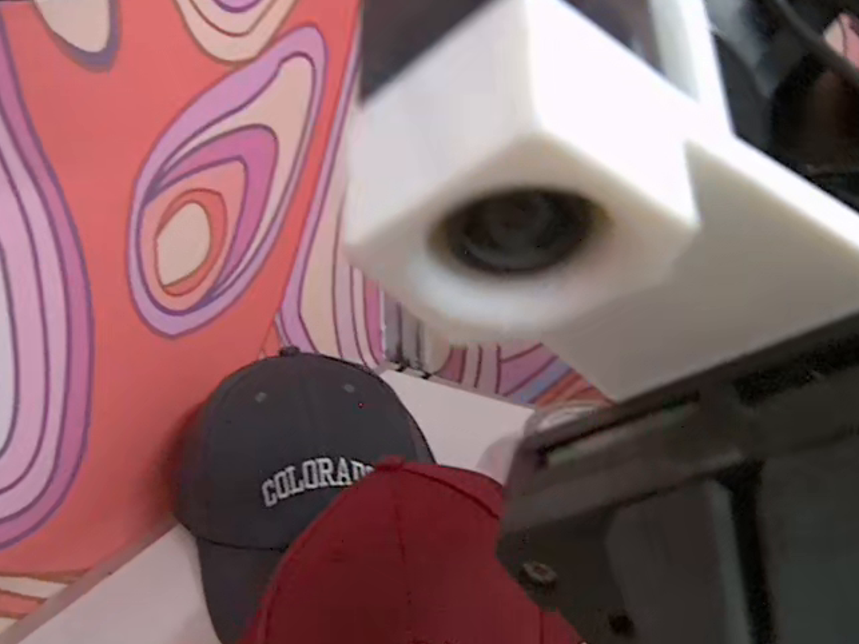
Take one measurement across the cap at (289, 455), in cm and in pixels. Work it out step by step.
Actual span ≈ 16.6 cm
Edges: (198, 543), (374, 374)
Span in pixels = √((374 − 198)² + (543 − 374)²) = 244 px
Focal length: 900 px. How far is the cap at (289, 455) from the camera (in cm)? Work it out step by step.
Distance = focal length × actual span ÷ span in pixels = 900 × 16.6 ÷ 244 = 61.2 cm
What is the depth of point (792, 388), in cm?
14.2
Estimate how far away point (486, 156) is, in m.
0.095
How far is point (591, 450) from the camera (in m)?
0.162
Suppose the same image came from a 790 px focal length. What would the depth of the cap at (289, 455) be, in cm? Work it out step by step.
Distance = focal length × actual span ÷ span in pixels = 790 × 16.6 ÷ 244 = 53.7 cm
